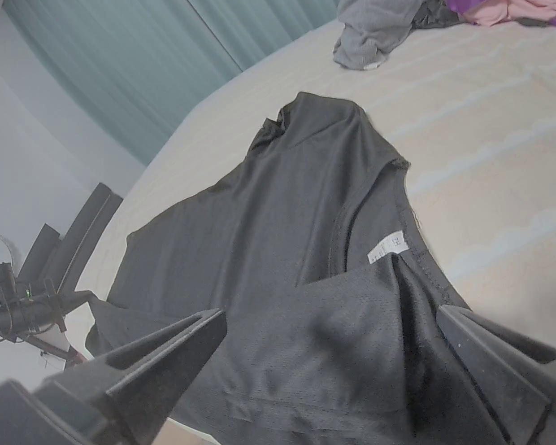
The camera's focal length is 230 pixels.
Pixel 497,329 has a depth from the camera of 54 millimetres.
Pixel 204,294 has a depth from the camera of 249 millimetres.
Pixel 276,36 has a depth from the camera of 1261 millimetres.
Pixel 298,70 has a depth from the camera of 543 millimetres.
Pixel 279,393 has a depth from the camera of 138 millimetres.
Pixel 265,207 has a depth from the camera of 266 millimetres.
